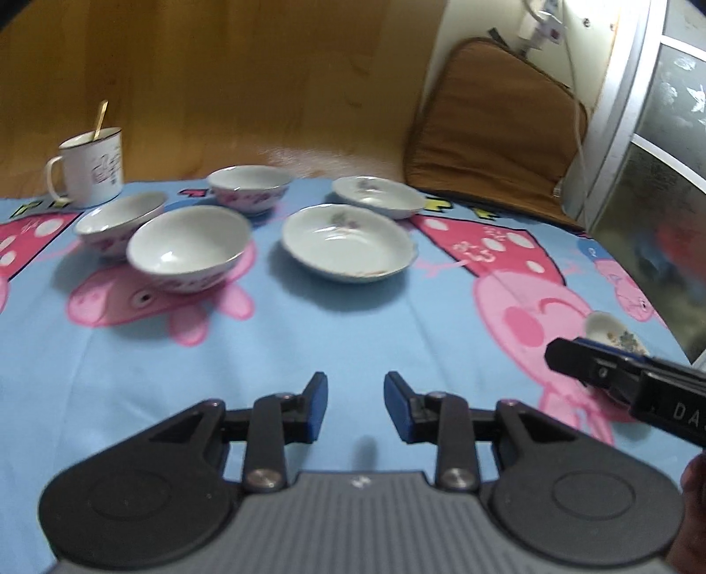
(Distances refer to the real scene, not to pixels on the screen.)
est. distance the spot at pixel (273, 435) to the spot at pixel (587, 118) ... 78.7 centimeters
the spot at pixel (427, 454) range from camera ... 16.7 centimeters
straight-line distance the spot at pixel (427, 454) to the spot at pixel (288, 387) ... 8.8 centimeters
